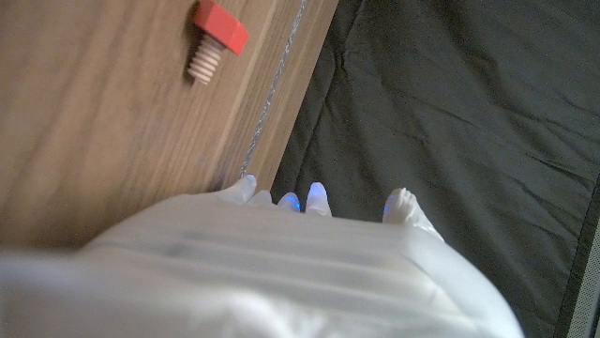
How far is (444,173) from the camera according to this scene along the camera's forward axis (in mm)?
528

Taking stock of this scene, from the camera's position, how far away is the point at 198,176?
0.161 m

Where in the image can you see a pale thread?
(205,63)

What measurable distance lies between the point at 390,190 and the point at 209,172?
0.457 m

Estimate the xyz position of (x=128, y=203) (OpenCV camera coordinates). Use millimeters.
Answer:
(-87, 12, 103)

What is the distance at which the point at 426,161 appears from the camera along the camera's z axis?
1.735 ft

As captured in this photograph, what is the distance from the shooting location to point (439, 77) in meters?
0.545

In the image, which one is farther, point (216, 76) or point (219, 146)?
point (219, 146)

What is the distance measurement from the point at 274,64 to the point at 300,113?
0.961ft

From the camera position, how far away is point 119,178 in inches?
3.67

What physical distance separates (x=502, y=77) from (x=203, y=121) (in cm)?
74.7

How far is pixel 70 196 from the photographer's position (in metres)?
0.076

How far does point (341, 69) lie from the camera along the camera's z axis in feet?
1.768

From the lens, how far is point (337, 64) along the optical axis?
21.22 inches

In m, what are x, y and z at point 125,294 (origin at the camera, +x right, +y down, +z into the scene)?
(-0.047, 0.029, 0.055)

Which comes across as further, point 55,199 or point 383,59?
point 383,59

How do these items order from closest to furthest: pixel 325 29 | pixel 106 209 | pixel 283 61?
pixel 106 209 < pixel 283 61 < pixel 325 29

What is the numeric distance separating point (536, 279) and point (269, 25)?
786 millimetres
